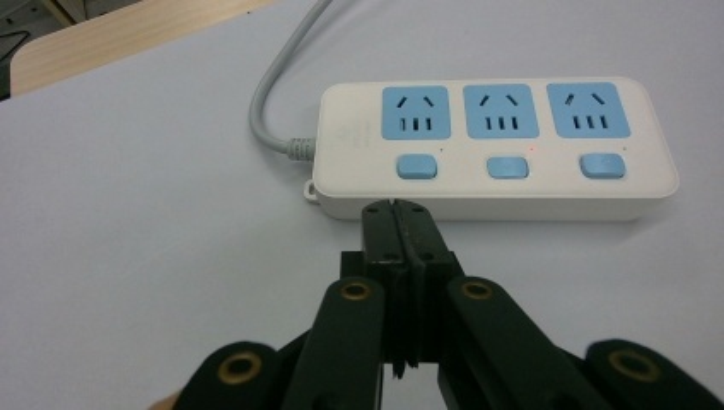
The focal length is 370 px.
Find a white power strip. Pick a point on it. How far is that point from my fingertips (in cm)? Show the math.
Where the fingertips would meet: at (395, 226), depth ≈ 11.2 cm
White power strip: at (496, 147), depth ≈ 17.6 cm
Ahead = object depth − fingertip depth = 17.6 − 11.2 = 6.4 cm
Right of the fingertips ≈ 5.4 cm
Down from the fingertips ≈ -3.4 cm
Total distance = √(ahead² + right² + down²) = √(6.4² + 5.4² + (-3.4)²) = 9.0 cm
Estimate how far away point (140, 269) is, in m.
0.20
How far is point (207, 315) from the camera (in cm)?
18.2
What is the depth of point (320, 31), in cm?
26.2
